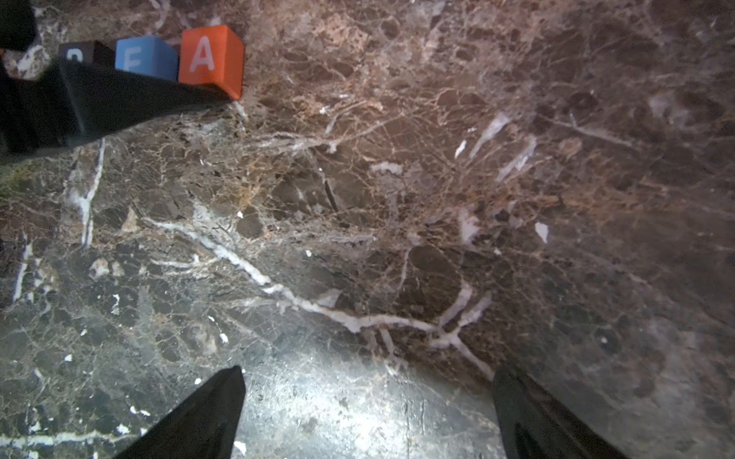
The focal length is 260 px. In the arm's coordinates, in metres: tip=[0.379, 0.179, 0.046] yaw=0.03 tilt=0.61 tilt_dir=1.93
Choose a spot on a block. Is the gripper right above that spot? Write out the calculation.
Block: pixel (213, 50)
Spot straight below the gripper: (379, 354)
Error right in the picture ~ -0.086 m
Error up in the picture ~ 0.147 m
Picture right, in the arm's axes = (cos(yaw), sin(yaw)) = (cos(0.03), sin(0.03)) = (1.000, 0.030)
Picture up, in the arm's axes = (-sin(yaw), cos(yaw)) = (-0.030, 1.000)
Move = error right * picture right + error up * picture up = -0.086 * (1.000, 0.030) + 0.147 * (-0.030, 1.000) = (-0.090, 0.144) m
Goal = tip + move = (0.379, 0.179) + (-0.090, 0.144) = (0.289, 0.323) m
Distance to move = sqrt((-0.090)**2 + 0.144**2) = 0.170 m
Lined up (within 0.02 m)? 0.170 >= 0.02, so no
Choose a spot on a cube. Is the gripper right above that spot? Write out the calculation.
Cube: pixel (85, 51)
Spot straight below the gripper: (379, 354)
Error right in the picture ~ -0.177 m
Error up in the picture ~ 0.160 m
Picture right, in the arm's axes = (cos(yaw), sin(yaw)) = (cos(0.03), sin(0.03)) = (1.000, 0.030)
Picture up, in the arm's axes = (-sin(yaw), cos(yaw)) = (-0.030, 1.000)
Move = error right * picture right + error up * picture up = -0.177 * (1.000, 0.030) + 0.160 * (-0.030, 1.000) = (-0.182, 0.155) m
Goal = tip + move = (0.379, 0.179) + (-0.182, 0.155) = (0.197, 0.334) m
Distance to move = sqrt((-0.182)**2 + 0.155**2) = 0.239 m
Lined up (within 0.02 m)? 0.239 >= 0.02, so no
